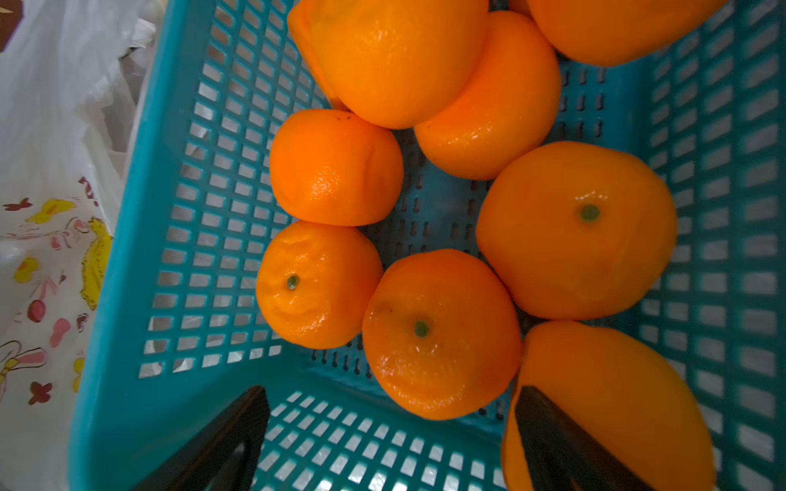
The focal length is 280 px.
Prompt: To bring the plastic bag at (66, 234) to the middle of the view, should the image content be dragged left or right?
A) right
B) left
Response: A) right

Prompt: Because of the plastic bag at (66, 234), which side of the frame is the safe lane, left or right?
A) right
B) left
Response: A) right

